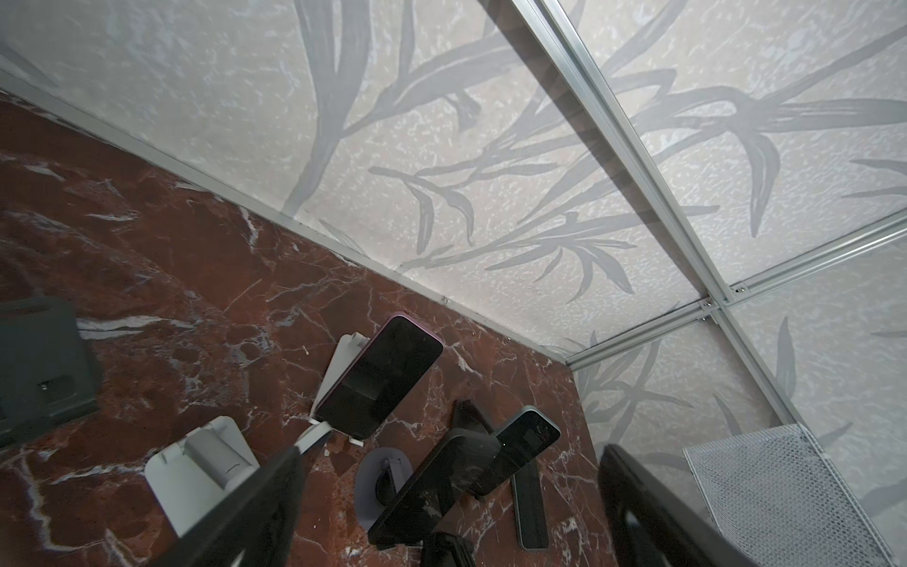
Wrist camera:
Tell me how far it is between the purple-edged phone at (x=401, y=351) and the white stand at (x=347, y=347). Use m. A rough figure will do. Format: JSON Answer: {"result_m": 0.12}
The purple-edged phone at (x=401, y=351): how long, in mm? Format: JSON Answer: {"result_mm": 146}
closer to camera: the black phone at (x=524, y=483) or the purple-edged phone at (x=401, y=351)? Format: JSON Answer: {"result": "purple-edged phone"}
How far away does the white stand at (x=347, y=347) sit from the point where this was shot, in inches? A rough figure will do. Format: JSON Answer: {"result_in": 17}
